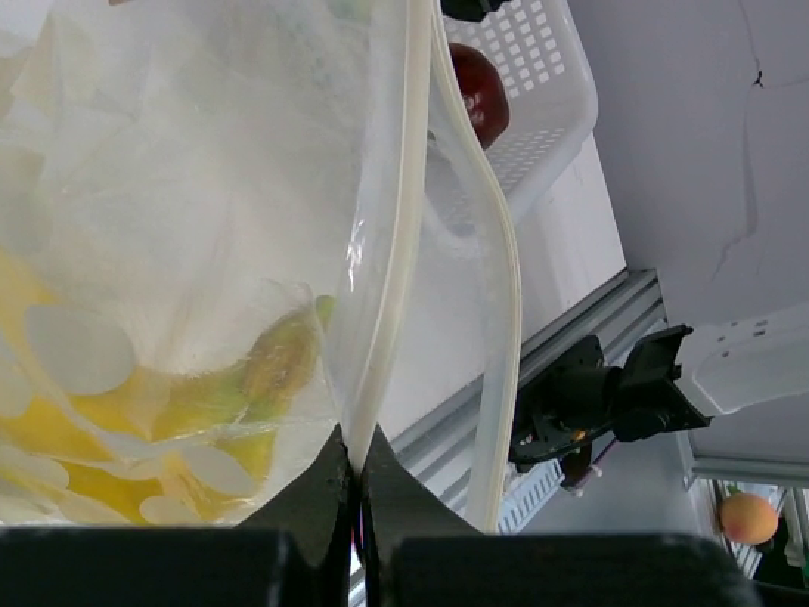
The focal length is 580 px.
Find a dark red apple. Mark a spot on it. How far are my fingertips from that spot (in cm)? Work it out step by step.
Where the fingertips would meet: at (359, 426), depth ≈ 14.9 cm
Dark red apple: at (480, 81), depth ≈ 42.9 cm
Forward = object depth - fingertip depth = 42.9 - 14.9 = 28.0 cm
Right of the fingertips ≈ 8.7 cm
Down from the fingertips ≈ -22.5 cm
Total distance = √(forward² + right² + down²) = √(28.0² + 8.7² + (-22.5)²) = 37.0 cm
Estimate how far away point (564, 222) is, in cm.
63.9
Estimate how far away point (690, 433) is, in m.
0.83
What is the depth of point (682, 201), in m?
0.71
